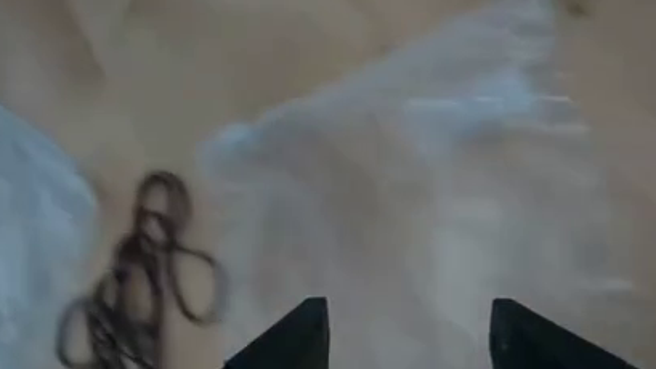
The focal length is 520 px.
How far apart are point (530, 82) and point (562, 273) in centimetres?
6.3

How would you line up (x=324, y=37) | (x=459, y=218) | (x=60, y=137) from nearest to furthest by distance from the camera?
(x=459, y=218)
(x=324, y=37)
(x=60, y=137)

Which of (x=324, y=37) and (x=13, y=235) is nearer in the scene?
(x=324, y=37)

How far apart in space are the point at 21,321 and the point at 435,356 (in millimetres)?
273

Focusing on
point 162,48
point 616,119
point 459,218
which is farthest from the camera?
point 162,48

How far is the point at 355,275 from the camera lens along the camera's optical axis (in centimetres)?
19.7

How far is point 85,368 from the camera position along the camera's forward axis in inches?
11.05

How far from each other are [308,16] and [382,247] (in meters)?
0.108

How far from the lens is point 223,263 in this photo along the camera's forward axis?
0.236m

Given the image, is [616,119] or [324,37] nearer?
[616,119]

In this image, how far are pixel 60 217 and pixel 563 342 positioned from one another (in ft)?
1.017

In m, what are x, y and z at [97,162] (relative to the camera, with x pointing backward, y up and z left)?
(-0.304, 0.012, 0.131)

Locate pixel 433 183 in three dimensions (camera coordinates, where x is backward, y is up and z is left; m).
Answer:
(-0.185, 0.000, -0.038)

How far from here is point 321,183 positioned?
0.213 meters

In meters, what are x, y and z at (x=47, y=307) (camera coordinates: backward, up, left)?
(-0.310, -0.073, 0.166)

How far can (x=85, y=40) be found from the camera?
33.2 centimetres

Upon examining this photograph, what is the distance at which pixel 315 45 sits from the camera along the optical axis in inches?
8.95

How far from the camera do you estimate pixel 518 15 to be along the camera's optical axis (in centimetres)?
17.8

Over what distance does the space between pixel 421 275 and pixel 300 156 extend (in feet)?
0.243

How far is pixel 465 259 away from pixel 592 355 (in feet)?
0.337

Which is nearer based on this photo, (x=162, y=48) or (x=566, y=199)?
(x=566, y=199)

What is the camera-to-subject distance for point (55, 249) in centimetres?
31.5

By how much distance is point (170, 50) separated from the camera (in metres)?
0.284
